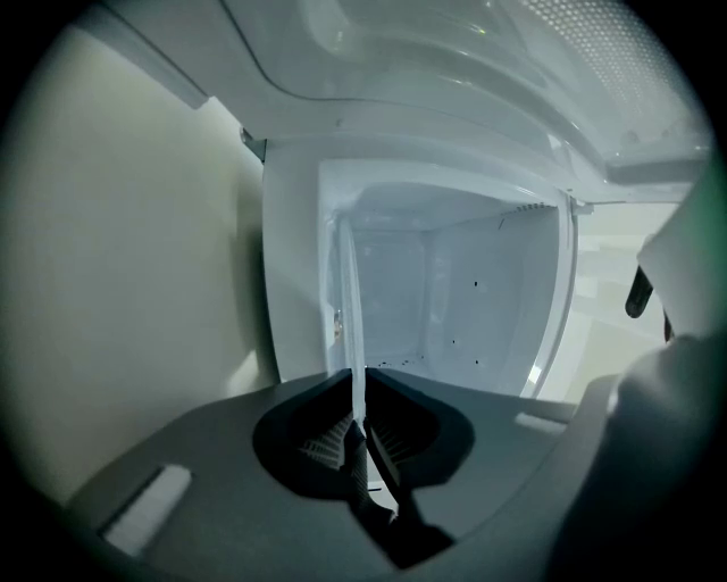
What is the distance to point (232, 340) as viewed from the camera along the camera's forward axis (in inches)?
2.91

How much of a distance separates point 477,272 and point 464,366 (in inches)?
5.86

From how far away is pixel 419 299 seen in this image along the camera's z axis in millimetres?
349

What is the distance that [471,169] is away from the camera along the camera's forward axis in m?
0.08

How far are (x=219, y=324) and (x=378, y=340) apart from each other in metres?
0.33

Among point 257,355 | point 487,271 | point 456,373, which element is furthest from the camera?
point 456,373

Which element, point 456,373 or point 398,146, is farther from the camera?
point 456,373

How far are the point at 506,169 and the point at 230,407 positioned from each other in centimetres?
18.7

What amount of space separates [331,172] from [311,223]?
0.04 m

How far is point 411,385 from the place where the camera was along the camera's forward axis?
7.8cm

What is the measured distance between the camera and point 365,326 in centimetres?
35.8

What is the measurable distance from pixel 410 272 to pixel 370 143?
11.30 inches

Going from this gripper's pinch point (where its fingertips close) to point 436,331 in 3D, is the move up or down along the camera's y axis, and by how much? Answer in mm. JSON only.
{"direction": "down", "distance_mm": 30}

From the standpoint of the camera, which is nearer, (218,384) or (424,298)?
(218,384)

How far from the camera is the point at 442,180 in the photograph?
0.305 feet

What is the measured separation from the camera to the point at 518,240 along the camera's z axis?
0.13 m

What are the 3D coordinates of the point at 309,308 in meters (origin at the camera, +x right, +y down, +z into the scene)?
(-0.027, 0.010, 0.086)

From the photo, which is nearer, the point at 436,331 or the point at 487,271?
the point at 487,271

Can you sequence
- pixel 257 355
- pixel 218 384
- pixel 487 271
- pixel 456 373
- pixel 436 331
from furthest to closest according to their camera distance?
1. pixel 436 331
2. pixel 456 373
3. pixel 487 271
4. pixel 257 355
5. pixel 218 384

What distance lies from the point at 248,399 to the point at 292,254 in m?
0.07

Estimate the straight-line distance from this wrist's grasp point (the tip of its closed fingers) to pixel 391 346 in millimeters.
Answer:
275

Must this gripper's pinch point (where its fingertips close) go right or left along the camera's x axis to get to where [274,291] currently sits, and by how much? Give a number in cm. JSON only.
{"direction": "left", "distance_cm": 5.2}

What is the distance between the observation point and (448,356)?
28.3cm

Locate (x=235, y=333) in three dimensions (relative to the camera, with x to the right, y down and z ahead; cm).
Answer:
(-6.6, 2.3, 7.7)

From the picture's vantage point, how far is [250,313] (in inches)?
3.57

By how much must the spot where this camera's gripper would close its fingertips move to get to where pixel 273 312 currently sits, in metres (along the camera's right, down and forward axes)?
(-0.054, -0.042, -0.028)

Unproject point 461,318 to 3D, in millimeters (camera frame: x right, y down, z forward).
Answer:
(158, 48, 250)
